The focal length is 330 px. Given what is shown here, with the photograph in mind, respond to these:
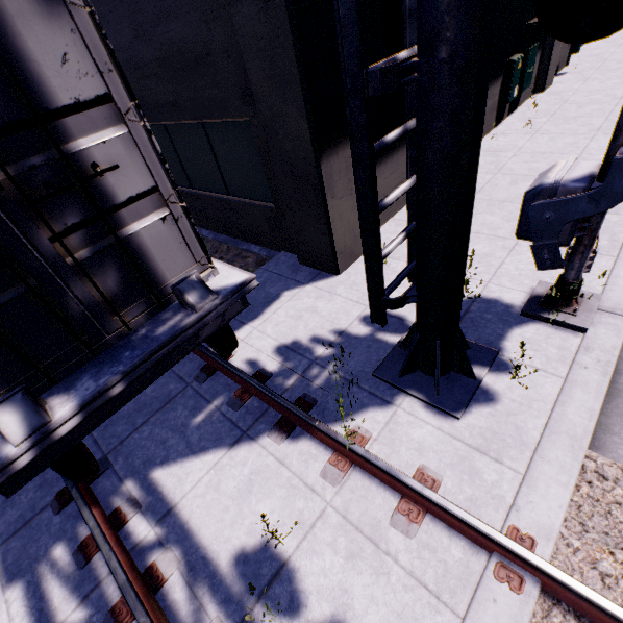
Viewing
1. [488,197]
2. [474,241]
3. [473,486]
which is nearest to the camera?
[473,486]

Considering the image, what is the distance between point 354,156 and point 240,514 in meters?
3.35

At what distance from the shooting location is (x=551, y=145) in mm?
7979

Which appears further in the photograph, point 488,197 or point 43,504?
point 488,197

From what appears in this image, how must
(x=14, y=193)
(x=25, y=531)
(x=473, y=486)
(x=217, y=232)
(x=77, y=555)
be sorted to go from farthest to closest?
(x=217, y=232)
(x=25, y=531)
(x=77, y=555)
(x=473, y=486)
(x=14, y=193)

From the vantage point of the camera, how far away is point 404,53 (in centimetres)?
243

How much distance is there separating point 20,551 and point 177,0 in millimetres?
7060

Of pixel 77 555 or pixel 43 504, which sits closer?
pixel 77 555

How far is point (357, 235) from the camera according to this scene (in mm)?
5829

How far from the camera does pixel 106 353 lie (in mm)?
3072

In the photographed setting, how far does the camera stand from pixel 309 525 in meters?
3.00

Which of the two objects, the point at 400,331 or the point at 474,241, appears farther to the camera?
the point at 474,241

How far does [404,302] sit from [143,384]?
266cm

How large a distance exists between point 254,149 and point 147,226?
133 inches

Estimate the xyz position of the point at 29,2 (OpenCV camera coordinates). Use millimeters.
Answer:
(-1785, -1953, 2112)

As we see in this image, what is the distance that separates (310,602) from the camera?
259cm

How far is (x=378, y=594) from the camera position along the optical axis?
255cm

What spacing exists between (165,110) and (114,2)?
162cm

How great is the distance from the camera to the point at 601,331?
12.8 ft

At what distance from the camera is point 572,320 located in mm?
4008

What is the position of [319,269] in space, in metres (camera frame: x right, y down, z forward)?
(0.13, -0.76, 6.02)

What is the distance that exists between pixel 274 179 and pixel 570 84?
11.7m

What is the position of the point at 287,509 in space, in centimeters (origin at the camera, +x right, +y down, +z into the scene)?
(-24, 189, 314)
